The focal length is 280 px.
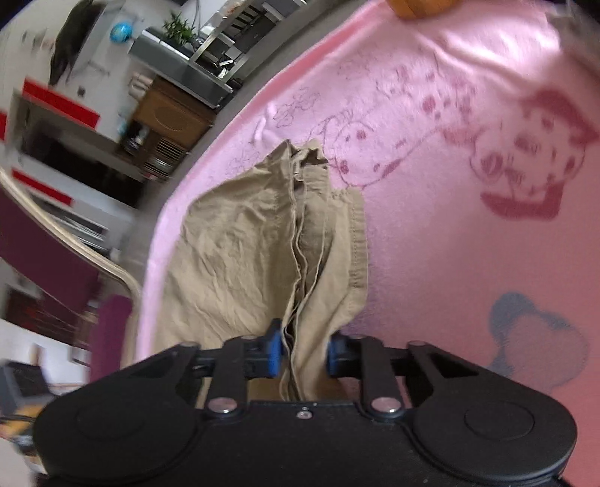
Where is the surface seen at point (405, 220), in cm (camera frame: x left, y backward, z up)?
(-5.5, -15.1, 2.3)

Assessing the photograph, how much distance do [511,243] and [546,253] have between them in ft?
0.062

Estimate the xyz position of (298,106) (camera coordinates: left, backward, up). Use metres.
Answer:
(0.010, -0.284, 0.174)

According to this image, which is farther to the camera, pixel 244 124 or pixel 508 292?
pixel 244 124

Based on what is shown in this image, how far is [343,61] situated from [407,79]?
0.384ft

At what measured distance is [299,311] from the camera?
0.413ft

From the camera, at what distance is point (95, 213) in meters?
2.591

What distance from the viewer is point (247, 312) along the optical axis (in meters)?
0.163

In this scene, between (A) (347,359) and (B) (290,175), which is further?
(B) (290,175)

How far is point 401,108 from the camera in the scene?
18.0 cm

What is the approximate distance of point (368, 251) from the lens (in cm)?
15.9

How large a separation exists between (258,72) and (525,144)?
7.011 feet

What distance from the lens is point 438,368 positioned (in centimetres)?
7.7

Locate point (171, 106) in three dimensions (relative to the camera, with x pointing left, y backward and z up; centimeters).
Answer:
(99.1, -165.4, 113.5)

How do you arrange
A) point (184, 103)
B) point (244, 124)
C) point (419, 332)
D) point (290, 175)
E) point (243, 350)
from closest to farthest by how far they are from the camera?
point (243, 350)
point (419, 332)
point (290, 175)
point (244, 124)
point (184, 103)

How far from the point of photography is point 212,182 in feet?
1.221

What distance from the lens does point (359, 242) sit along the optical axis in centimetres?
15.0

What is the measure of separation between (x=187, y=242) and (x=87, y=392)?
0.185 metres

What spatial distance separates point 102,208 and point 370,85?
11.420ft

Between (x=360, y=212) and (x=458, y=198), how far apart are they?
0.193 ft

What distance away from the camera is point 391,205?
16.1 cm

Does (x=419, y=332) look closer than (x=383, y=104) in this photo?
Yes

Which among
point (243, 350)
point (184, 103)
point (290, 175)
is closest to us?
point (243, 350)
